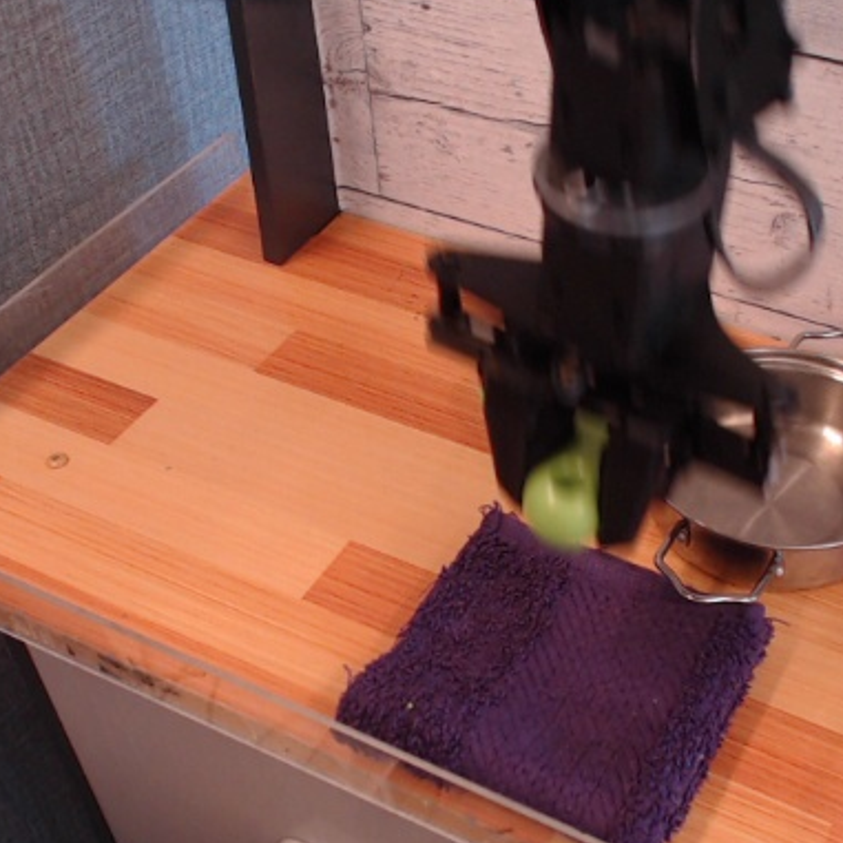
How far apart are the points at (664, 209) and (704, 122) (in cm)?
2.4
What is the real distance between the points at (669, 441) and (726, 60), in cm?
9.8
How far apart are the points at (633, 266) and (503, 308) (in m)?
0.046
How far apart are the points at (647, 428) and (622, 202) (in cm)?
6.3
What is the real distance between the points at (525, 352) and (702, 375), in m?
0.052
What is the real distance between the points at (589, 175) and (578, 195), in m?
0.005
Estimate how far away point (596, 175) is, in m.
0.294
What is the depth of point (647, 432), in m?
0.334
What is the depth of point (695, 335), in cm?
33.4
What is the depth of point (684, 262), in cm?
32.8
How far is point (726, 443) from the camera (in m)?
0.335
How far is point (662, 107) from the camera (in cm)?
27.4
